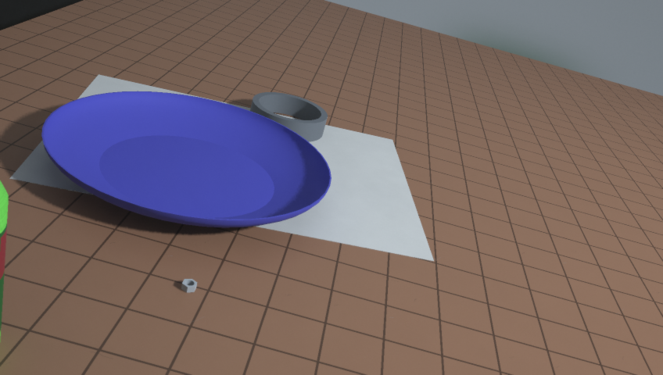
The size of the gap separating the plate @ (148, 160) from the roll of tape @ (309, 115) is 2.9 cm.
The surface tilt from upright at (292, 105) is 0 deg.
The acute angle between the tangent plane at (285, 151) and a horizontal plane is 27 deg.
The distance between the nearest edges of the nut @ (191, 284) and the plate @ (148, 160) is 5.0 cm.
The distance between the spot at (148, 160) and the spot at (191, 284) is 19.5 cm.
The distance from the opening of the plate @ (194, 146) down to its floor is 2.8 cm.
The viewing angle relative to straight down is 65 deg.
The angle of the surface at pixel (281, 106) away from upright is 0 deg.
